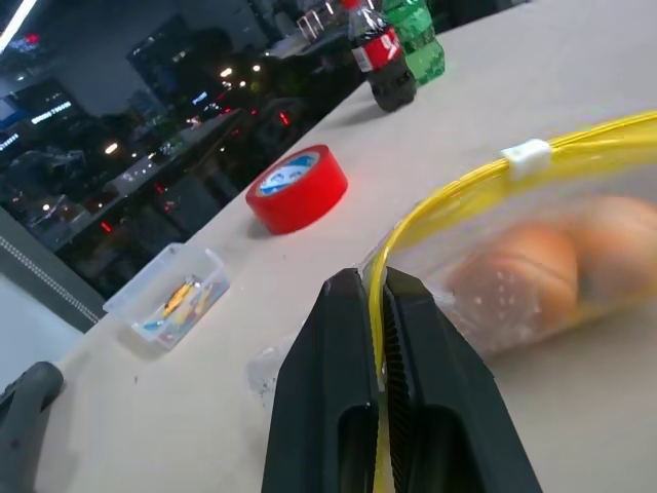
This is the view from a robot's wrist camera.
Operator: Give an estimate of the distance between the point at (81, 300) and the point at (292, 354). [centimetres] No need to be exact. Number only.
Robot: 72
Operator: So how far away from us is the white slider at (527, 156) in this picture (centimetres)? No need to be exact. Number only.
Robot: 12
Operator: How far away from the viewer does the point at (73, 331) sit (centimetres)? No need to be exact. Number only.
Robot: 67
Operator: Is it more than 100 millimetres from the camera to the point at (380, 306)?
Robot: no
